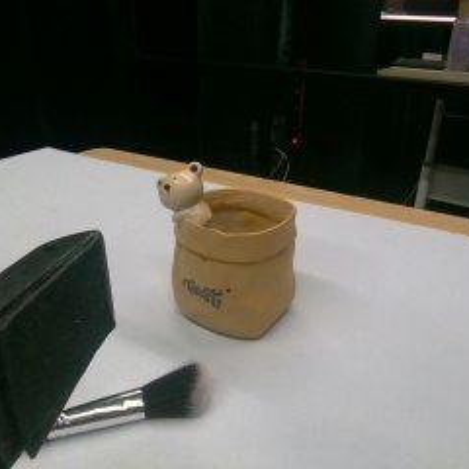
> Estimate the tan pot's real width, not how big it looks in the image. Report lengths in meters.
0.075
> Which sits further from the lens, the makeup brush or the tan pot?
tan pot
